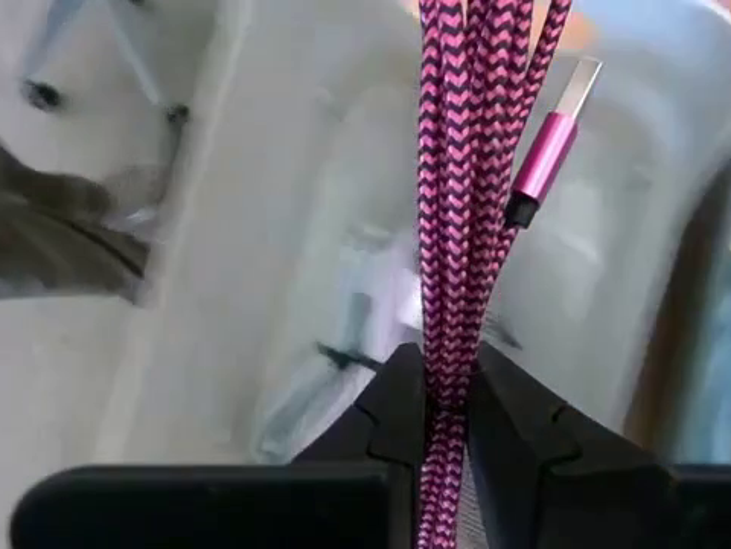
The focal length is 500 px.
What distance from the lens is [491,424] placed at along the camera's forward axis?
0.248ft

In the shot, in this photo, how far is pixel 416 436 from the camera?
0.064m

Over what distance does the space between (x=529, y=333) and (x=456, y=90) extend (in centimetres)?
13.8

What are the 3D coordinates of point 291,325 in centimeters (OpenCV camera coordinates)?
(-3.0, 2.1, 20.8)

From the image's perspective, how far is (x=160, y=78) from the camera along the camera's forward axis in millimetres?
1166

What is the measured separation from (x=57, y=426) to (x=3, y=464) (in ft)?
0.550

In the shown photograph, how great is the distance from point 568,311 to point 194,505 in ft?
0.573

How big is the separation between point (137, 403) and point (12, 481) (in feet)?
4.385

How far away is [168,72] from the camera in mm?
1162

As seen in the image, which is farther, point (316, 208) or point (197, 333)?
point (316, 208)

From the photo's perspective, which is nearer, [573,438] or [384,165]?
[573,438]

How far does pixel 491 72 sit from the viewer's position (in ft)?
0.230

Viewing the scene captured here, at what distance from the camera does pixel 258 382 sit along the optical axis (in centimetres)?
20.7

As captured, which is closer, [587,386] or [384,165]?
[587,386]

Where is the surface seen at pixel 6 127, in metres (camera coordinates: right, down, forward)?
(-0.880, -0.361, 1.253)

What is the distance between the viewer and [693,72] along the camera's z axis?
128 mm

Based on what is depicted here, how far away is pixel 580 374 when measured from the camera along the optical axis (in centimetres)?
18.2

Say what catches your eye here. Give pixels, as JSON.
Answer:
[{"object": "clear tray", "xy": [282, 229]}, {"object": "pink braided USB cable", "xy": [451, 182]}]
